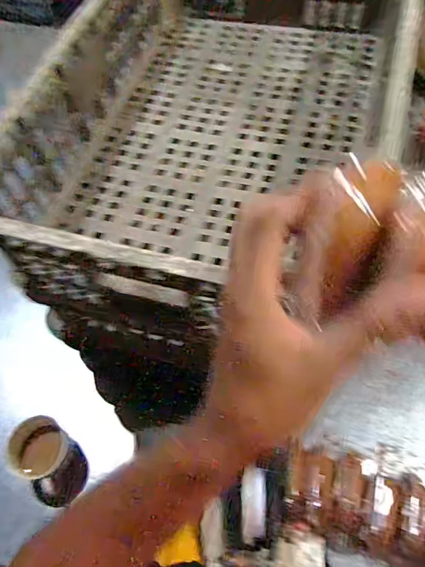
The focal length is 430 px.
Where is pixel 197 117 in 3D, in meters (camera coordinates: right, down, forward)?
(-0.023, -0.246, 0.655)

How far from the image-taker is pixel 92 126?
61.7 cm

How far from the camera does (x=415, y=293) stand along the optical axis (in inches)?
8.29

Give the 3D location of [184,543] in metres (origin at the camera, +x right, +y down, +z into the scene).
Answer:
(-0.039, 0.351, 0.573)

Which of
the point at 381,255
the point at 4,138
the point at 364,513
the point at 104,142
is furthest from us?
the point at 104,142

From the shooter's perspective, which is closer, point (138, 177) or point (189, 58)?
point (138, 177)

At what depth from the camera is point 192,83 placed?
27.32 inches

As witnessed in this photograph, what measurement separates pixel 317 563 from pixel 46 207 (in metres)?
0.58

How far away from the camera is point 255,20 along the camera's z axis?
75.7 centimetres

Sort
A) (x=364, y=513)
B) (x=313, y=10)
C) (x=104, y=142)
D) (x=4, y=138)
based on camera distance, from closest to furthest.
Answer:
(x=4, y=138) < (x=364, y=513) < (x=104, y=142) < (x=313, y=10)

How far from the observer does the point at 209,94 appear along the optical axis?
0.68 metres

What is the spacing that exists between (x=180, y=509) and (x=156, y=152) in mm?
500

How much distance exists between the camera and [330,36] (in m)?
0.73

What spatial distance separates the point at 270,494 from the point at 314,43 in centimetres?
69.3

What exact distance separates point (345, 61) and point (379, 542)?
0.69m

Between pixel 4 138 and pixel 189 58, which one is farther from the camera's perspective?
pixel 189 58

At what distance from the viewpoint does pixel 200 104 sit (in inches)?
26.26

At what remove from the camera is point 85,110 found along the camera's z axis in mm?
616

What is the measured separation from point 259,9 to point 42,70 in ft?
1.37

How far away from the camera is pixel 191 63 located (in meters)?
0.72

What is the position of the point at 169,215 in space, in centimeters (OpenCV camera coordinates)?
(-5.7, -8.9, 57.3)

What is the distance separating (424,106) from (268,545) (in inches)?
32.64

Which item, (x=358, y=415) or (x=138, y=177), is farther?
(x=358, y=415)
